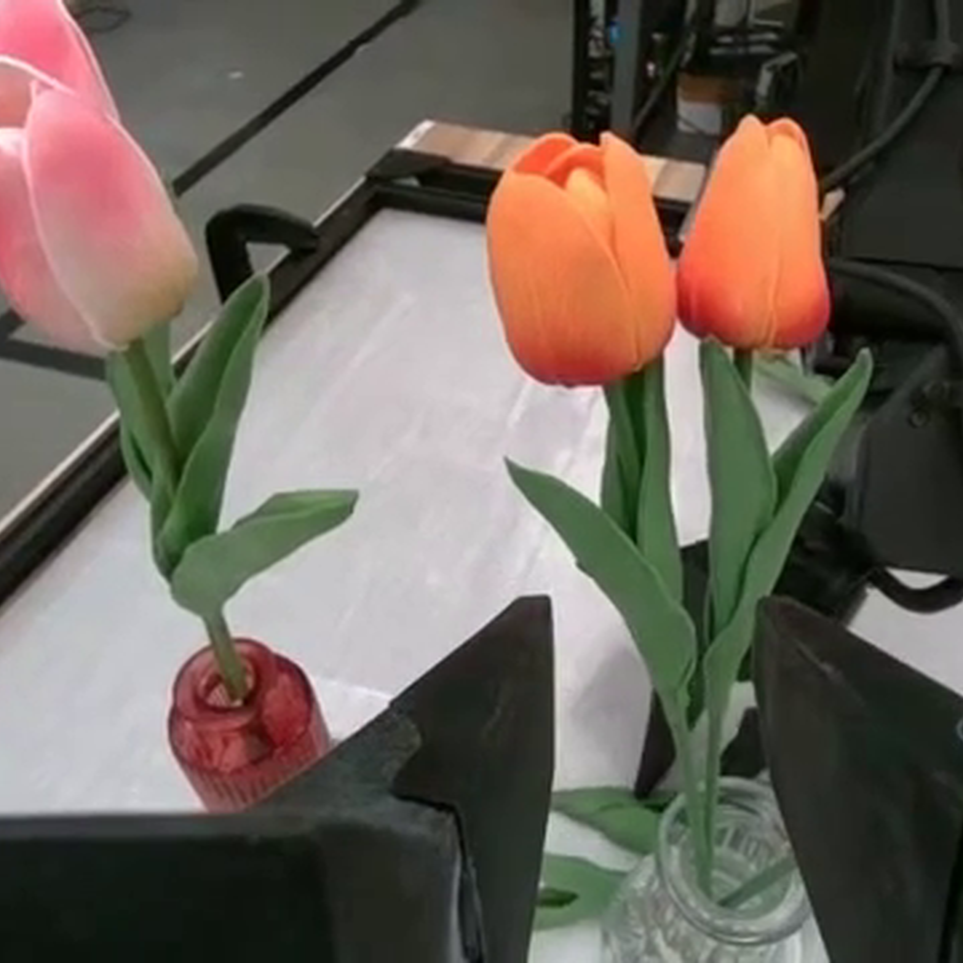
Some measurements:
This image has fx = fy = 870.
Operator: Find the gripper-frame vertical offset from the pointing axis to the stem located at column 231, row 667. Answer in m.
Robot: down: 0.098 meters
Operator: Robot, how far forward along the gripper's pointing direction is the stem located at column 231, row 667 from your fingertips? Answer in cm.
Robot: roughly 15.3 centimeters
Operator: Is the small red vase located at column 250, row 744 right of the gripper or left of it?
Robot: left
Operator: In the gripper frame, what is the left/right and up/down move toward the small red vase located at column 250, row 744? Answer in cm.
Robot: left: 12.4 centimeters and down: 13.0 centimeters
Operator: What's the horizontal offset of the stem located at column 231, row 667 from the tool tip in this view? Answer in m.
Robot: left: 0.125 meters
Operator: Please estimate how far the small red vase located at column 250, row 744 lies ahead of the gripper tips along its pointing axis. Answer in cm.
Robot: roughly 15.4 centimeters
